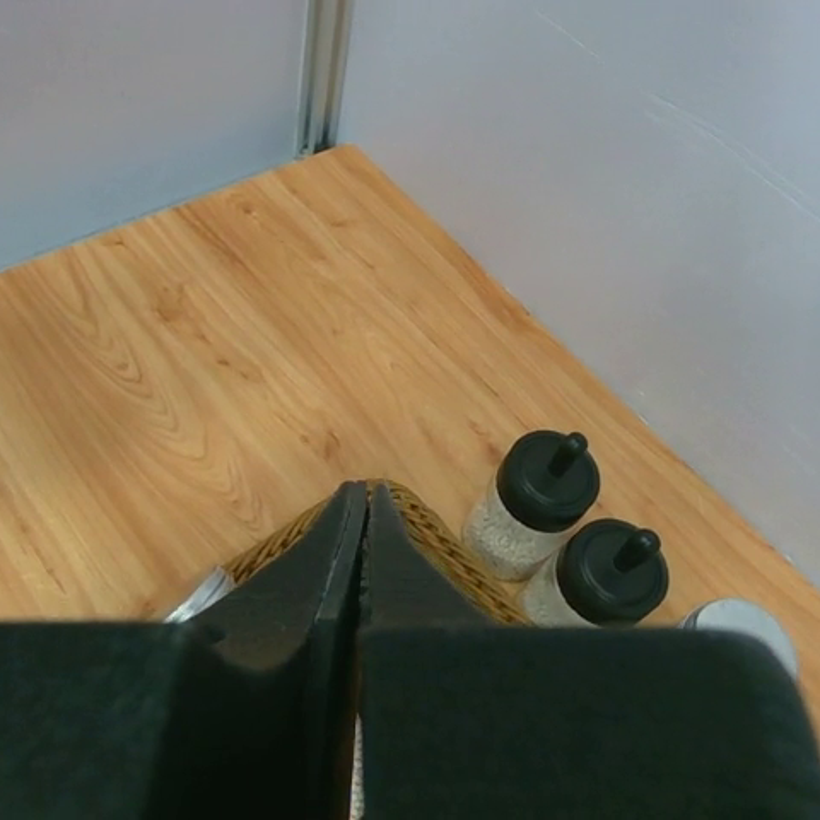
Input: the grey-lidded jar at 542,491, width
Give it in cm.
Output: The true width of the grey-lidded jar at 542,491 is 5.5cm.
Input: Work out how far the grey-lidded jar at 542,491 is from the camera's viewpoint. Give it in cm.
Output: In camera coordinates, the grey-lidded jar at 542,491 has a depth of 45.0cm.
